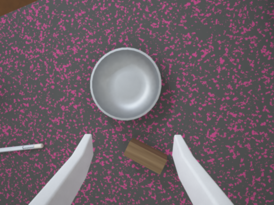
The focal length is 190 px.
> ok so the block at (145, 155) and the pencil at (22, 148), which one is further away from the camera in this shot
pencil
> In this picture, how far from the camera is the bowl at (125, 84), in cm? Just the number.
29.0
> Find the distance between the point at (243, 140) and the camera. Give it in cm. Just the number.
26.7
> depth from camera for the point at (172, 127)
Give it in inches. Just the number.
11.1
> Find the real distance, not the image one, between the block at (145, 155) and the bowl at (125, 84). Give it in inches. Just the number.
4.3
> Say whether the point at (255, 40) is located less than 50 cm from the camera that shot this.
Yep
